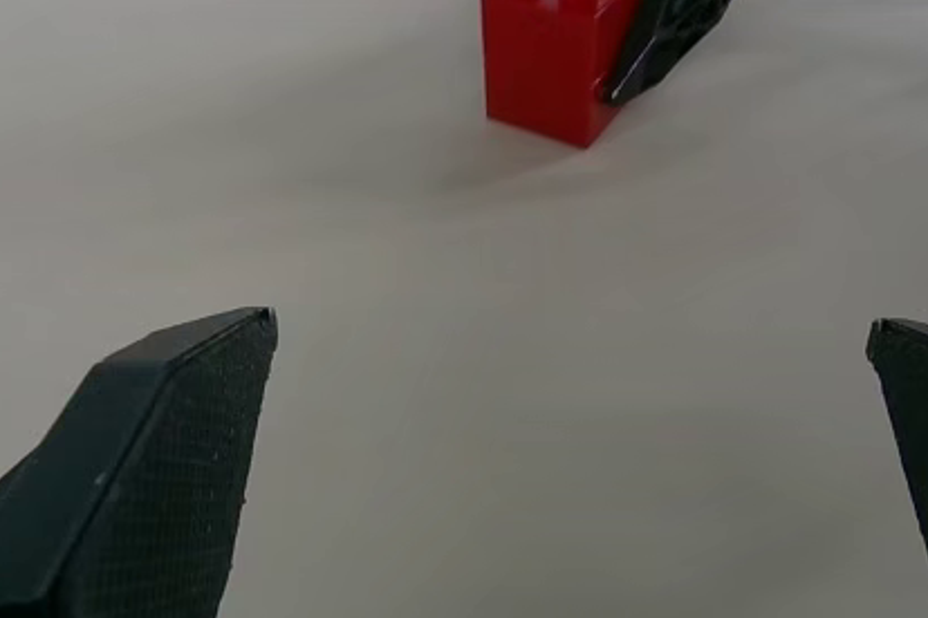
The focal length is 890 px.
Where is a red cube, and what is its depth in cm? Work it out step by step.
Pixel: (559, 41)
Edge pixels: (481, 17), (618, 52)
Apparent size = √((618 - 481)² + (52 - 17)²) = 141 px
Physical size ≈ 3.7 cm
Depth = focal length · physical size / apparent size = 890 · 3.7 / 141 = 23.4 cm
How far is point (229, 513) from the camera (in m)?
0.085
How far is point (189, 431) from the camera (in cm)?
7.6
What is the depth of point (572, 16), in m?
0.221
